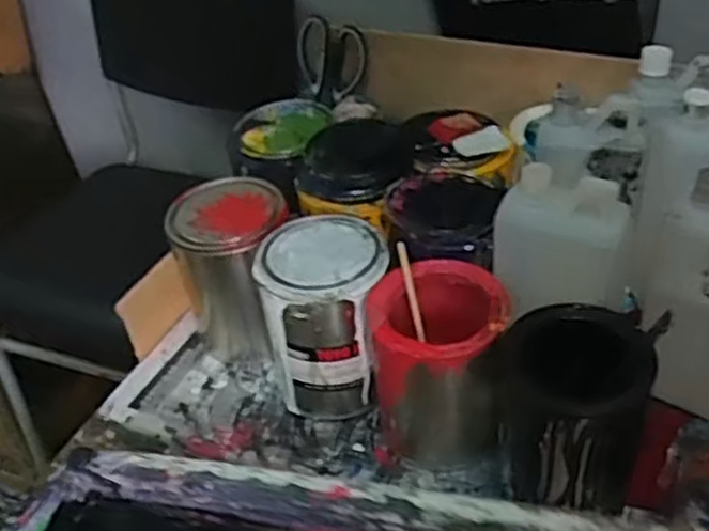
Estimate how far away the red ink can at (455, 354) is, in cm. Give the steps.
Opposite edges: (438, 259), (438, 469)
Physical size ≈ 17.6 cm
Size in the image = 469 − 259 = 210 px
Focal length ≈ 780 px
Distance = focal length × physical size / size in the image = 780 × 17.6 / 210 = 65.4 cm
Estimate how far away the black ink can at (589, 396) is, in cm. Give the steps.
Opposite edges: (578, 304), (579, 510)
Physical size ≈ 16.2 cm
Size in the image = √((579 − 578)² + (510 − 304)²) = 206 px
Distance = focal length × physical size / size in the image = 780 × 16.2 / 206 = 61.3 cm
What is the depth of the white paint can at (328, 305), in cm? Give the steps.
Opposite edges: (329, 215), (302, 416)
Physical size ≈ 18.2 cm
Size in the image = √((329 − 302)² + (416 − 215)²) = 203 px
Distance = focal length × physical size / size in the image = 780 × 18.2 / 203 = 69.9 cm
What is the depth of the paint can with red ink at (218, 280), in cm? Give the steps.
Opposite edges: (248, 177), (224, 361)
Physical size ≈ 17.8 cm
Size in the image = √((248 − 224)² + (361 − 177)²) = 186 px
Distance = focal length × physical size / size in the image = 780 × 17.8 / 186 = 74.6 cm
